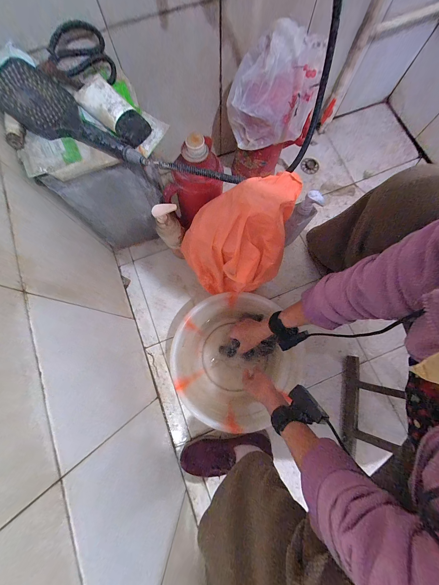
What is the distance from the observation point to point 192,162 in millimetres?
443

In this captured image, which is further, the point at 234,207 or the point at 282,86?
the point at 282,86

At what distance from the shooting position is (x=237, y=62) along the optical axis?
615mm

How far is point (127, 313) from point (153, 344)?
121 mm

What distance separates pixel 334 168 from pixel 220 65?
1.676 feet

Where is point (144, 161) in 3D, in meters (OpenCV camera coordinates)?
(-0.139, -0.245, 0.406)

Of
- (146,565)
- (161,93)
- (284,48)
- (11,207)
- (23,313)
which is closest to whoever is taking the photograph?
(23,313)

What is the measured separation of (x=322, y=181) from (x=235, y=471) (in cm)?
93.7

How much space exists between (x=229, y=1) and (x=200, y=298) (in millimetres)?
733

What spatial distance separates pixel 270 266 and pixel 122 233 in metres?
0.471

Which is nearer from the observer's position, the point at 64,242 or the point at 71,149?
the point at 71,149

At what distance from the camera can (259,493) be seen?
38.7cm

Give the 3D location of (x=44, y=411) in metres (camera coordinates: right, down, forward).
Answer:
(-0.219, 0.149, 0.273)

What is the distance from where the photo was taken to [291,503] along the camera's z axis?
14.43 inches

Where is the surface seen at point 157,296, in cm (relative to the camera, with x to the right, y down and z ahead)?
(-20.0, 1.2, 70.7)

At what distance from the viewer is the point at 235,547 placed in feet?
1.048

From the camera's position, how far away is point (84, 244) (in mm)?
557

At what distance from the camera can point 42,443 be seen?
254mm

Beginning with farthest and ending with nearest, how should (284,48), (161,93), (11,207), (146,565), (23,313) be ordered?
1. (161,93)
2. (284,48)
3. (146,565)
4. (11,207)
5. (23,313)

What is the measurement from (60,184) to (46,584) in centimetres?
57.6

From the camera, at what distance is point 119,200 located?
0.546m

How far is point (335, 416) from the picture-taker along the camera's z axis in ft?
2.049

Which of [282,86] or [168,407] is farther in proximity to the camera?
[168,407]
